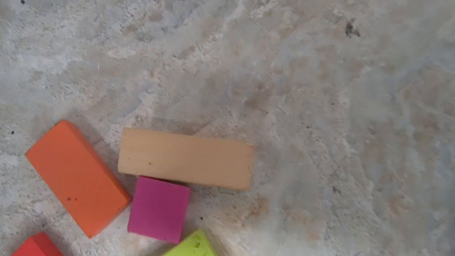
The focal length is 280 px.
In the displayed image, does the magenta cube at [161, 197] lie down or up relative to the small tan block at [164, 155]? Down
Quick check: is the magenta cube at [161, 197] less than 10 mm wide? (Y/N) N
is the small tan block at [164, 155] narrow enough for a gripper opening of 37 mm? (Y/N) Y
